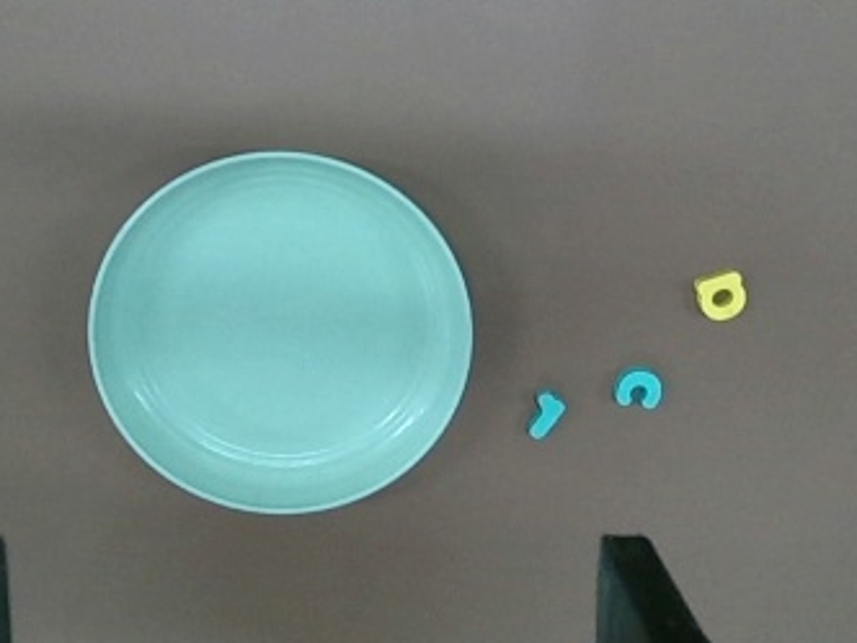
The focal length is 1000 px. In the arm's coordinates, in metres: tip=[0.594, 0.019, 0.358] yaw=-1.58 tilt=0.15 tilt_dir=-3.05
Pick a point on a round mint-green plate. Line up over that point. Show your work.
Round mint-green plate: pixel (277, 324)
Where the gripper would land: (338, 132)
Gap right in the image ≈ -0.036 m
Gap up in the image ≈ -0.102 m
Image right, in the arm's axes = (cos(yaw), sin(yaw)) = (cos(-1.58), sin(-1.58)) = (-0.009, -1.000)
Image up, in the arm's axes = (-sin(yaw), cos(yaw)) = (1.000, -0.009)
Move = gap right · image right + gap up · image up = -0.036 · (-0.009, -1.000) + (-0.102) · (1.000, -0.009) = (-0.102, 0.037) m
New position = tip + move = (0.594, 0.019) + (-0.102, 0.037) = (0.492, 0.056) m
Length of the move = √((-0.102)² + 0.037²) = 0.109 m
Lined up before moving (within 0.02 m)? 0.109 ≥ 0.02, so no
